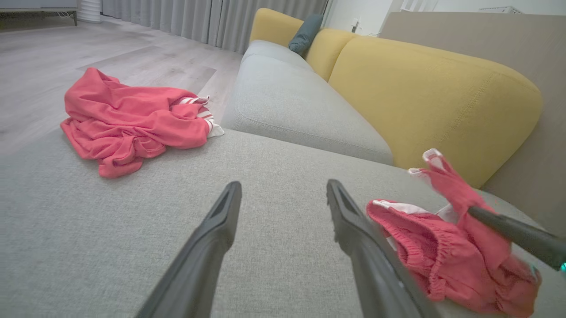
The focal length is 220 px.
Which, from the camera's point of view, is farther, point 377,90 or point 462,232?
point 377,90

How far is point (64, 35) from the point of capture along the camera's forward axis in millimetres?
1741

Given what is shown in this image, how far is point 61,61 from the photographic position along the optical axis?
1311 mm

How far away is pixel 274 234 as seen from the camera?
0.234 meters

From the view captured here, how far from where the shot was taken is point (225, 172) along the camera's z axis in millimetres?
296

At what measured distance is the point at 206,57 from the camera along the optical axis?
253.3cm

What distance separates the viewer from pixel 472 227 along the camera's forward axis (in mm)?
226

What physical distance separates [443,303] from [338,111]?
674 millimetres

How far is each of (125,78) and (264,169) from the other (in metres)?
1.563

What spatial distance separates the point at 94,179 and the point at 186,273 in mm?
248

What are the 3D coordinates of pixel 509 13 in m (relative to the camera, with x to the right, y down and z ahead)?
(0.881, -0.604, 0.769)

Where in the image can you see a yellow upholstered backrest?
(433, 97)

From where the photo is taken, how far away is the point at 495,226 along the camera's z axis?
20.7cm

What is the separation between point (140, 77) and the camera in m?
1.463

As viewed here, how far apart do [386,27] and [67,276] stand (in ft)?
6.747

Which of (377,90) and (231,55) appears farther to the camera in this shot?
(231,55)

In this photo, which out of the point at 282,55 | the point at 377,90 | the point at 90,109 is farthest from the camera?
the point at 282,55

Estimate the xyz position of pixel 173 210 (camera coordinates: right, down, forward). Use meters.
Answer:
(-0.114, 0.043, 0.224)
